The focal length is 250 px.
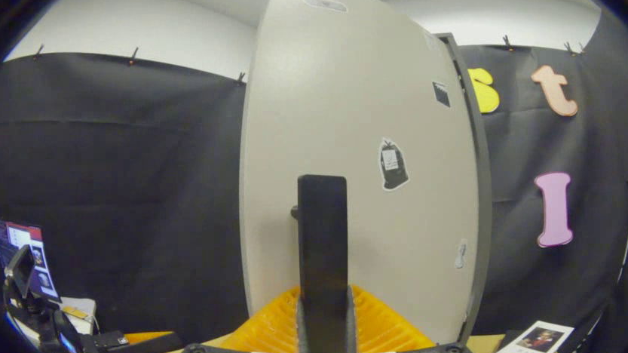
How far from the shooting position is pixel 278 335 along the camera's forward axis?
0.08 meters

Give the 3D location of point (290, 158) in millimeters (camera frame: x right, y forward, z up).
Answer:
(-15, 159, 13)

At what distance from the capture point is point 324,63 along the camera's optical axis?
185 mm

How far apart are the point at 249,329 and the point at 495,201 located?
792mm

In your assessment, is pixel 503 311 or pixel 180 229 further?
pixel 180 229

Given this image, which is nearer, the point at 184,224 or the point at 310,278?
the point at 310,278

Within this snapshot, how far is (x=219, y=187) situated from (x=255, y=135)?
987 millimetres

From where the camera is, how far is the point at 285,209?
0.15 metres

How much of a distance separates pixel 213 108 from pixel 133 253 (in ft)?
2.63

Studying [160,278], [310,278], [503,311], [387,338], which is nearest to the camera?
[387,338]

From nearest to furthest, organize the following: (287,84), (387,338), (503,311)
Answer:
(387,338) → (287,84) → (503,311)

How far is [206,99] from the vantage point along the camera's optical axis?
98.4 cm

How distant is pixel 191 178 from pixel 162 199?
165 millimetres

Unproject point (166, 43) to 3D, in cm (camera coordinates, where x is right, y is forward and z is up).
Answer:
(-98.0, 115.9, 102.8)

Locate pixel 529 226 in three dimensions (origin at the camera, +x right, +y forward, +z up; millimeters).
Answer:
(667, 514, -158)

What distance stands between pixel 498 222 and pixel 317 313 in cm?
74.4

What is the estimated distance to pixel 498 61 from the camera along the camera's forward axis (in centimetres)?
63.5

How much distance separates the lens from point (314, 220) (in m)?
0.12

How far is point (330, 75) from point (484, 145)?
0.798 ft

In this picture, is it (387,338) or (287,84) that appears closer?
(387,338)

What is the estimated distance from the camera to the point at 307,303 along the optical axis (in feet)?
0.37

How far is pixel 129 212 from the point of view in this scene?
739mm

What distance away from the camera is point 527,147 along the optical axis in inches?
21.97
